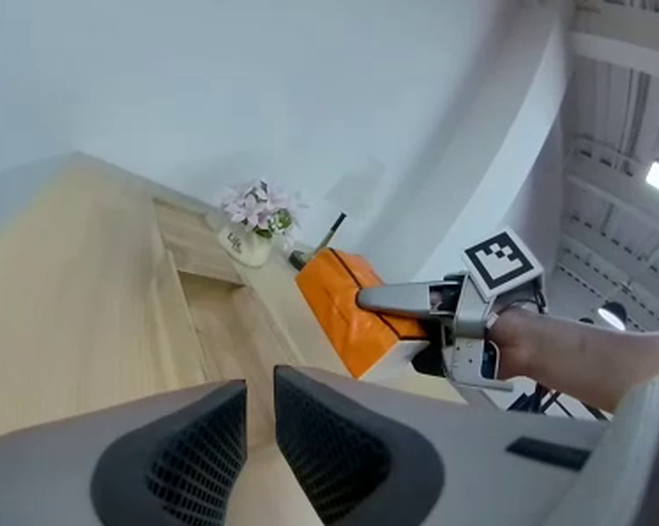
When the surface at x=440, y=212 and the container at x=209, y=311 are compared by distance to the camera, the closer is the container at x=209, y=311.
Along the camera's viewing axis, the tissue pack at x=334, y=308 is thirty-one centimetres out.
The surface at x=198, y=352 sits eighteen centimetres from the camera.
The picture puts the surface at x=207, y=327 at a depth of thirty-one centimetres.
